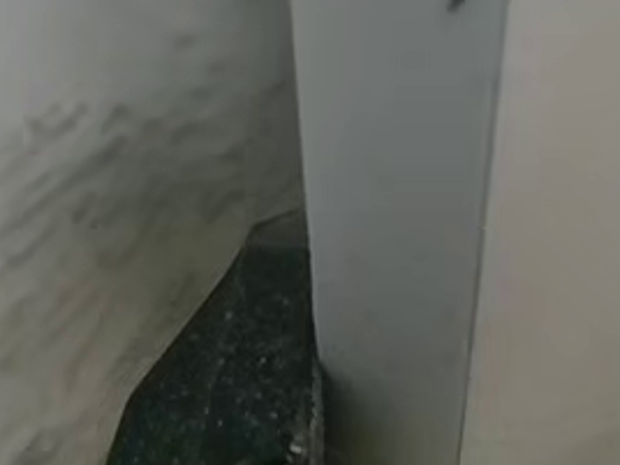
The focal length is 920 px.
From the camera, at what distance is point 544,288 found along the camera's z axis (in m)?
0.057

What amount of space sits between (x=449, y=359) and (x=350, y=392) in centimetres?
1.1

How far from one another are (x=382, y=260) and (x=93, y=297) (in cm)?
3.9

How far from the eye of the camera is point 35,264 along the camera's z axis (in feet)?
0.275

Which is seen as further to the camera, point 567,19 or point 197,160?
point 197,160

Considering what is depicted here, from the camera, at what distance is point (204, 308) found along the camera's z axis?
76 millimetres

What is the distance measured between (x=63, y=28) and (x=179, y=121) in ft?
0.051

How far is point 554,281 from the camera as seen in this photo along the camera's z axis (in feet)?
0.187

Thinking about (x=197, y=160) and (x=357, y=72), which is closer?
(x=357, y=72)

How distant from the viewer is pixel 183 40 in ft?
0.273

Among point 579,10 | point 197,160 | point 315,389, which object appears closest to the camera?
point 579,10

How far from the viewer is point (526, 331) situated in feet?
0.194

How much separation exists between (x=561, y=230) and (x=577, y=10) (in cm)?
1.4

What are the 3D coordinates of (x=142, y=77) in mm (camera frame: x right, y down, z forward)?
(-15, -14, 82)

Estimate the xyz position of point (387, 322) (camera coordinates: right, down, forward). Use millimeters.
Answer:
(5, 6, 63)

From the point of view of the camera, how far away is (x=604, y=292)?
0.058 metres

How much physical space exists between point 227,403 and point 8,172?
0.090ft

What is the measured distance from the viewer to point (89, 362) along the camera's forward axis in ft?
0.308

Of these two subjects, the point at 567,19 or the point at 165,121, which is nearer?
the point at 567,19

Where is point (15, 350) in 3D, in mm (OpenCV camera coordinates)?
(-27, 11, 86)

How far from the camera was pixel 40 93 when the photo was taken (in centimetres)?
7.6

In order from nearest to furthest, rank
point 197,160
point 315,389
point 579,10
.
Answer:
point 579,10 < point 315,389 < point 197,160
